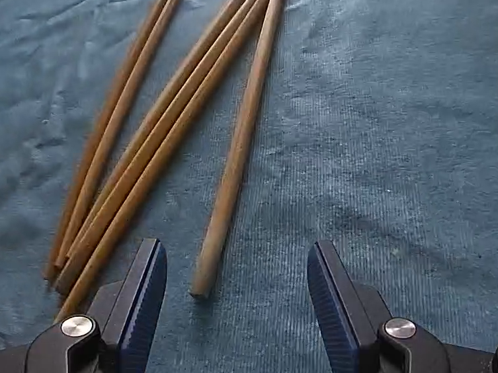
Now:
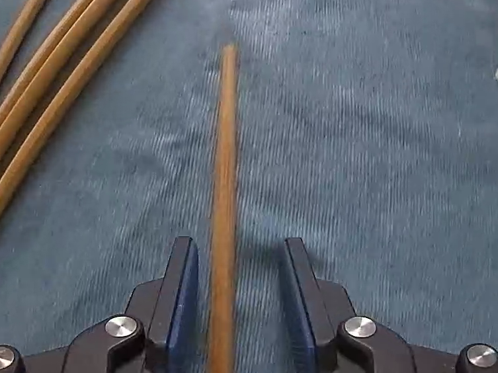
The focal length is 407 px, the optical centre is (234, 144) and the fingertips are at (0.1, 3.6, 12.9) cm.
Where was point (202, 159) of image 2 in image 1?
[300, 159]
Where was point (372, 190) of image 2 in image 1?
[440, 157]
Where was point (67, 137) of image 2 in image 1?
[184, 164]
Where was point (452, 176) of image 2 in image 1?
out of view
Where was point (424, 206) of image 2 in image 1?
[486, 161]
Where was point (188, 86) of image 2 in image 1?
[280, 112]
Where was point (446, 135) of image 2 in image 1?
[491, 106]
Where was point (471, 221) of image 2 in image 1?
out of view
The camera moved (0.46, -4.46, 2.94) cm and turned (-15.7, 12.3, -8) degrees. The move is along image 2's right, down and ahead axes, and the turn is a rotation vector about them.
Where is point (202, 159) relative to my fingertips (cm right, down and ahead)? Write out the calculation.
In image 1: (300, 159)
Lens distortion: small
Corrected for the turn = (300, 159) rotated by (15.7, -12.3, 8) degrees = (218, 49)
Disparity in y = 49 − 159 = -110 px
Pixels from centre = 49 − 144 = -95 px
Depth = (focal length × move down − pixels from centre × move ahead) / disparity = (407 × (-4.46) − (-95) × 2.94) / (-110) = (-1815.22 − (-279.3)) / (-110) = -1535.92 / (-110) = 14.0 cm
Right of the camera = (x − centre x) × depth / focal length = (202 − 234) × 14.0 / 407 = -1.1 cm
Down from the camera = (y − centre y) × depth / focal length = (159 − 144) × 14.0 / 407 = 0.5 cm
Offset = (right, down, depth) − fingertips = (-1.1, 0.5, 14.0) − (0.1, 3.6, 12.9) = (-1.2, -3.1, 1.1) cm
Would the fingertips close on that exact spot? no
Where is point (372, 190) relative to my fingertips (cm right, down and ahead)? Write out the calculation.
In image 1: (440, 157)
Lens distortion: large, but it mostly cancels out here
Corrected for the turn = (440, 157) rotated by (15.7, -12.3, 8) degrees = (346, 68)
Disparity in y = 68 − 190 = -122 px
Pixels from centre = 68 − 144 = -76 px
Depth = (focal length × move down − pixels from centre × move ahead) / disparity = (407 × (-4.46) − (-76) × 2.94) / (-122) = (-1815.22 − (-223.44)) / (-122) = -1591.78 / (-122) = 13.0 cm
Right of the camera ≈ 4.6 cm
Down from the camera ≈ 1.6 cm
Offset = (right, down, depth) − fingertips = (4.6, 1.6, 13.0) − (0.1, 3.6, 12.9) = (4.5, -2.0, 0.1) cm
Would the fingertips close on that exact spot? no
